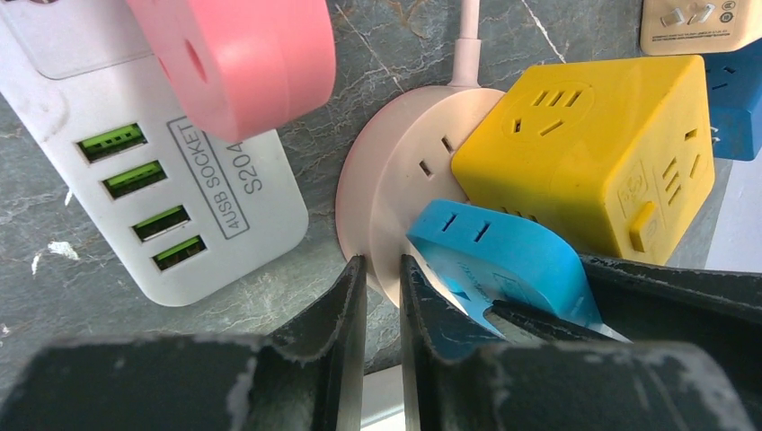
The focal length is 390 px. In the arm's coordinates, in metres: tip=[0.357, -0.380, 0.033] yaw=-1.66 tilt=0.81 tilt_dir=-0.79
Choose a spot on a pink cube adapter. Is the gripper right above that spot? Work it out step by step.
Pink cube adapter: at (244, 51)
Spot straight below the gripper: (382, 265)
Error right in the picture: about -0.061 m
Error up in the picture: about 0.067 m
Picture right, in the arm's axes = (cos(yaw), sin(yaw)) = (cos(-1.66), sin(-1.66)) = (-0.089, -0.996)
Picture up, in the arm's axes = (-sin(yaw), cos(yaw)) = (0.996, -0.089)
Move = error right * picture right + error up * picture up = -0.061 * (-0.089, -0.996) + 0.067 * (0.996, -0.089) = (0.072, 0.055) m
Target = tip + move = (0.357, -0.380) + (0.072, 0.055) = (0.429, -0.325) m
Distance to move = sqrt(0.072^2 + 0.055^2) = 0.091 m
Lined up (within 0.02 m)? 0.091 >= 0.02, so no
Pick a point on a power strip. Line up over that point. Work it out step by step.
Power strip: at (189, 197)
Spot straight below the gripper: (382, 265)
Error right in the picture: about -0.063 m
Error up in the picture: about 0.038 m
Picture right, in the arm's axes = (cos(yaw), sin(yaw)) = (cos(-1.66), sin(-1.66)) = (-0.089, -0.996)
Picture up, in the arm's axes = (-sin(yaw), cos(yaw)) = (0.996, -0.089)
Move = error right * picture right + error up * picture up = -0.063 * (-0.089, -0.996) + 0.038 * (0.996, -0.089) = (0.043, 0.059) m
Target = tip + move = (0.357, -0.380) + (0.043, 0.059) = (0.400, -0.321) m
Distance to move = sqrt(0.043^2 + 0.059^2) = 0.073 m
Lined up already (within 0.02 m)? 0.073 >= 0.02, so no
